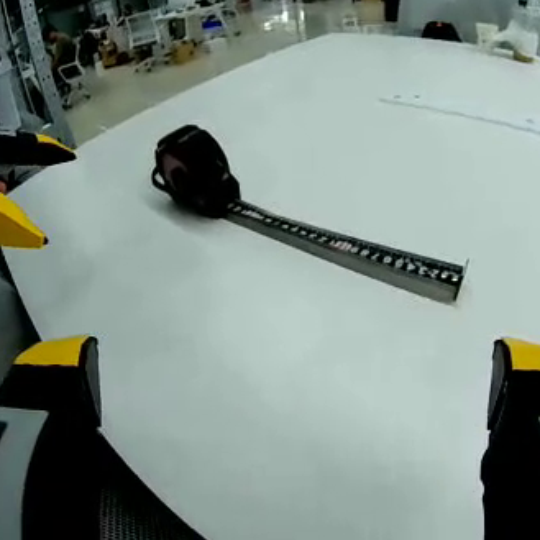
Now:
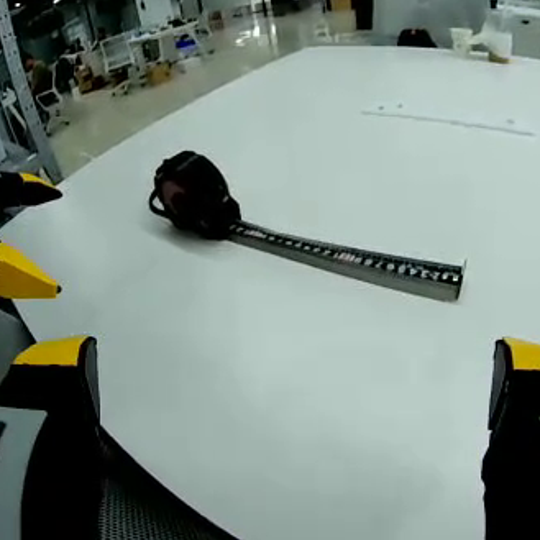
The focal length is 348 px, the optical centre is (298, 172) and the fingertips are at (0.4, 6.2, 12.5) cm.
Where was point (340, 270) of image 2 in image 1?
[337, 259]
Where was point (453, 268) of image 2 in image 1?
[454, 267]
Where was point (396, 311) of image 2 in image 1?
[393, 307]
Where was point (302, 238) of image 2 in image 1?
[299, 223]
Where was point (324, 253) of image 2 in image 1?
[320, 240]
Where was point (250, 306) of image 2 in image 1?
[239, 288]
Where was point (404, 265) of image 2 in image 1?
[402, 259]
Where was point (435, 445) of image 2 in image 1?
[433, 447]
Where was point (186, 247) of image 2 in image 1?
[182, 222]
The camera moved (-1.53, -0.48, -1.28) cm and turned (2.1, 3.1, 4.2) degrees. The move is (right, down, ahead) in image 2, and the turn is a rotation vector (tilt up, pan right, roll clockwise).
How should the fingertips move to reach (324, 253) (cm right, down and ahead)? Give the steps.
Match in image 1: (320, 240)
Lens distortion: small
Without the rotation = (320, 240) rotated by (-2.1, -3.1, -4.2) degrees = (307, 252)
Shift in x = 307 − 324 = -17 px
Pixels from centre = 307 − 298 = 9 px
Depth = (focal length × move right − pixels from centre × move ahead) / shift = (348 × (-1.53) − 9 × (-1.28)) / (-17) = (-532.44 − (-11.52)) / (-17) = -520.92 / (-17) = 30.6 cm
Right of the camera ≈ 2.3 cm
Down from the camera ≈ 7.3 cm
Offset = (right, down, depth) − fingertips = (2.3, 7.3, 30.6) − (0.4, 6.2, 12.5) = (1.9, 1.1, 18.1) cm
Would closing now pinch that exact spot? no
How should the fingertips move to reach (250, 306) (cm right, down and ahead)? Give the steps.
Match in image 1: (239, 288)
Lens distortion: small
Without the rotation = (239, 288) rotated by (-2.1, -3.1, -4.2) degrees = (228, 308)
Shift in x = 228 − 250 = -22 px
Pixels from centre = 228 − 298 = -70 px
Depth = (focal length × move right − pixels from centre × move ahead) / shift = (348 × (-1.53) − (-70) × (-1.28)) / (-22) = (-532.44 − 89.6) / (-22) = -622.04 / (-22) = 28.3 cm
Right of the camera ≈ -4.2 cm
Down from the camera ≈ 11.5 cm
Offset = (right, down, depth) − fingertips = (-4.2, 11.5, 28.3) − (0.4, 6.2, 12.5) = (-4.6, 5.3, 15.8) cm
Would closing now pinch that exact spot? no
